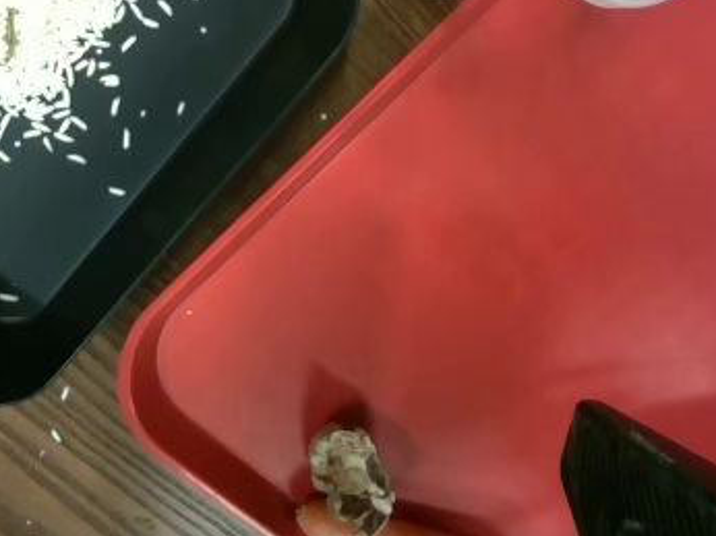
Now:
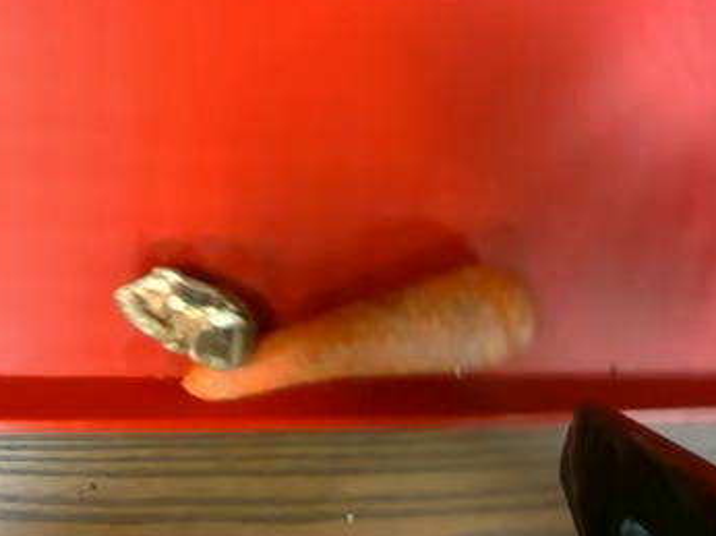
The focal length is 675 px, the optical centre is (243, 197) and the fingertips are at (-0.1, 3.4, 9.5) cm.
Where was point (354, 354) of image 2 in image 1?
out of view
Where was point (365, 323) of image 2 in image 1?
out of view
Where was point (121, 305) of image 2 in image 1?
[325, 440]
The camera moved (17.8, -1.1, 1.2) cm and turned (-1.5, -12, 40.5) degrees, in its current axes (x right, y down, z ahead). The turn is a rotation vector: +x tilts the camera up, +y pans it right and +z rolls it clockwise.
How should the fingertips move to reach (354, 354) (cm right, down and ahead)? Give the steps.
Match in image 1: out of view, so can't triangulate
Depth by eye ≈ 24.4 cm
Right of the camera = (x − centre x) × depth / focal length = (354 − 243) × 24.4 / 675 = 4.0 cm
Down from the camera = (y − centre y) × depth / focal length = (354 − 197) × 24.4 / 675 = 5.7 cm
Offset = (right, down, depth) − fingertips = (4.0, 5.7, 24.4) − (-0.1, 3.4, 9.5) = (4.1, 2.3, 14.9) cm
Between the fingers? no
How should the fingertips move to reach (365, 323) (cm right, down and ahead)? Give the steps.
Match in image 1: out of view, so can't triangulate
Depth by eye ≈ 24.4 cm
Right of the camera = (x − centre x) × depth / focal length = (365 − 243) × 24.4 / 675 = 4.4 cm
Down from the camera = (y − centre y) × depth / focal length = (323 − 197) × 24.4 / 675 = 4.6 cm
Offset = (right, down, depth) − fingertips = (4.4, 4.6, 24.4) − (-0.1, 3.4, 9.5) = (4.5, 1.2, 14.9) cm
Between the fingers? no
